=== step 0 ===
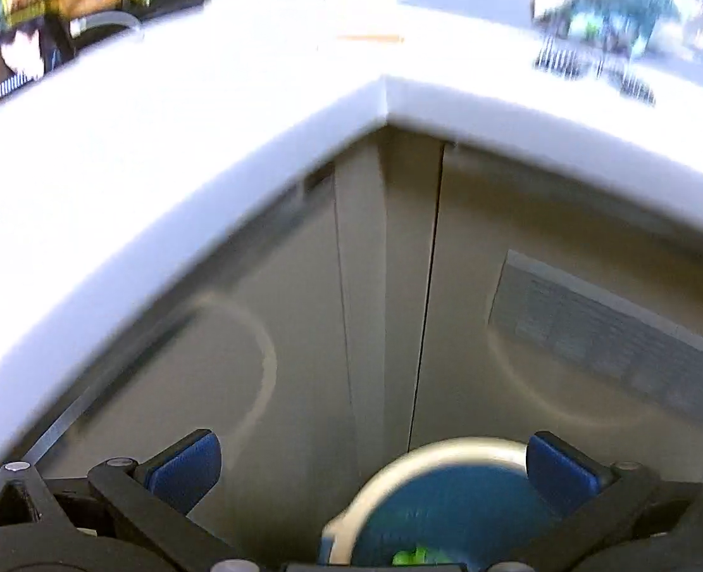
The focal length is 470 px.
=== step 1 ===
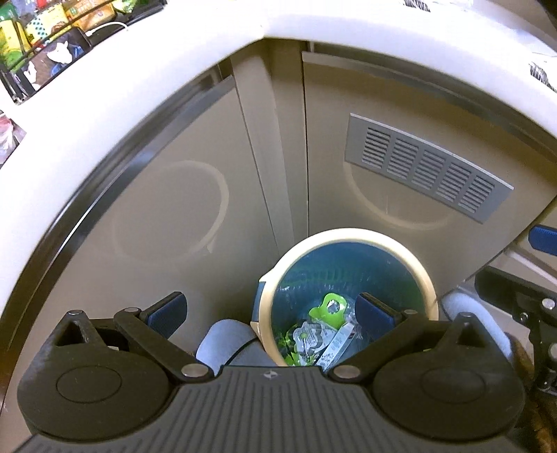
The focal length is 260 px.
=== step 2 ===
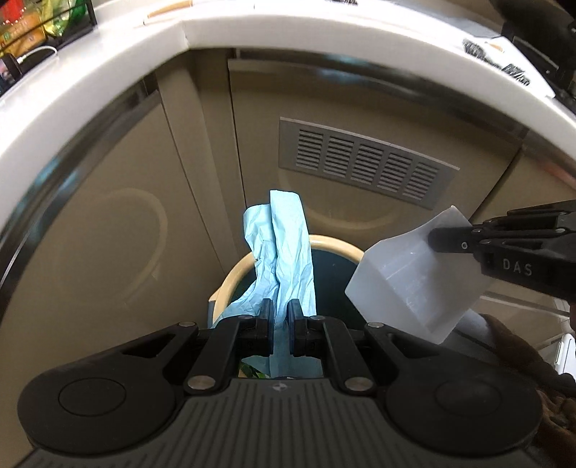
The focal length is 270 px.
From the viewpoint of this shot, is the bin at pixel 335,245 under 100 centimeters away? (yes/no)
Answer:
yes
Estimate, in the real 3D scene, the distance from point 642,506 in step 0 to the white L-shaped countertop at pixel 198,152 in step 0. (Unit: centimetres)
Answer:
approximately 23.4 centimeters
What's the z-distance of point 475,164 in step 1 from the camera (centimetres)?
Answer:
approximately 23.6 centimeters
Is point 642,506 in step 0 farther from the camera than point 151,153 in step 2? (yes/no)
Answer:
no
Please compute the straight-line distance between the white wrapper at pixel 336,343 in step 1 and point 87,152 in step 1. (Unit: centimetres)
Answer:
approximately 55.8 centimeters
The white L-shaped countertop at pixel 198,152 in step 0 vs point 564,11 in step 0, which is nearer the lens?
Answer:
the white L-shaped countertop at pixel 198,152 in step 0
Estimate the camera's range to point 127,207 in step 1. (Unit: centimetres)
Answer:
approximately 20.4 centimeters
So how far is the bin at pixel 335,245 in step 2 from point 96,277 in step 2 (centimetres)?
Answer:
approximately 36.2 centimeters
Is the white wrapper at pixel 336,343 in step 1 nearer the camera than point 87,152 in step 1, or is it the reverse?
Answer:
point 87,152 in step 1
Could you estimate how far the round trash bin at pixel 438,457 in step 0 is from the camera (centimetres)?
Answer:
approximately 46.0 centimeters
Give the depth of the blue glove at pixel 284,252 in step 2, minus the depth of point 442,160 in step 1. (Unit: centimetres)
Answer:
-9.4 centimeters
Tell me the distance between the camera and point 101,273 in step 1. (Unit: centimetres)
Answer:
approximately 19.8 centimeters
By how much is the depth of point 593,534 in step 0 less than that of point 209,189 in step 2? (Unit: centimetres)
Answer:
36.2 centimeters
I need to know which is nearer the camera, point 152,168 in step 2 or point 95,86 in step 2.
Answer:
point 95,86 in step 2
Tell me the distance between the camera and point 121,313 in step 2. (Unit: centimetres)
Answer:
approximately 26.4 centimeters
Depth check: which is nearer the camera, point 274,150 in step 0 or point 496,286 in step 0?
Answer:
point 274,150 in step 0
